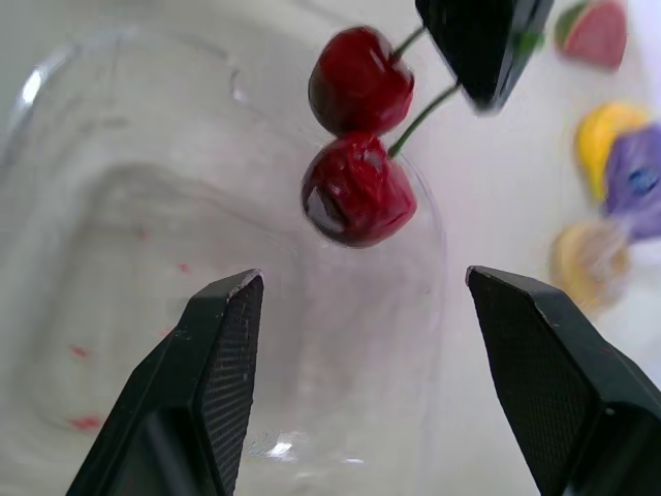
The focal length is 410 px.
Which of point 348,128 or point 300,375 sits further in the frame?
point 300,375

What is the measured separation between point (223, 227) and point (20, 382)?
0.319ft

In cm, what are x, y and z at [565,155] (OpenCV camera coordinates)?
(22.8, -9.0, 39.4)

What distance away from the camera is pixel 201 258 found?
0.617ft

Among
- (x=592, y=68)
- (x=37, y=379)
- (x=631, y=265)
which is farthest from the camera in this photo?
(x=592, y=68)

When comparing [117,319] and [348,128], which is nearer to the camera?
[348,128]

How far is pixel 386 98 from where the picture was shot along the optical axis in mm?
111

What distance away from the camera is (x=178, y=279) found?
180mm

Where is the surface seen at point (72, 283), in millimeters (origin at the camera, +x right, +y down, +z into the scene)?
(-101, 14, 159)

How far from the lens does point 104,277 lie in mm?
166

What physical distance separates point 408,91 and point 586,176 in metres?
0.374

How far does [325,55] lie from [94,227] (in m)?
0.119

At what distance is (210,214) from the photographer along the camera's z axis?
19.4 cm

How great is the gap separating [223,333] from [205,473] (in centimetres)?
2.1

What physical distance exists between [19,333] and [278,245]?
0.362 ft

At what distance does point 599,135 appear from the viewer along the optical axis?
408 millimetres

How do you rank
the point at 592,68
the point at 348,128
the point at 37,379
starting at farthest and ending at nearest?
the point at 592,68
the point at 37,379
the point at 348,128

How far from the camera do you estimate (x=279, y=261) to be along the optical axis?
0.207 meters

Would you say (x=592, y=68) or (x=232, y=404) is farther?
(x=592, y=68)

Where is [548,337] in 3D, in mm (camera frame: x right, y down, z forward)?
(36, 15, 66)

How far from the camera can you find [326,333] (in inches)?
8.32

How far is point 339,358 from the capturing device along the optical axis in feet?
0.690
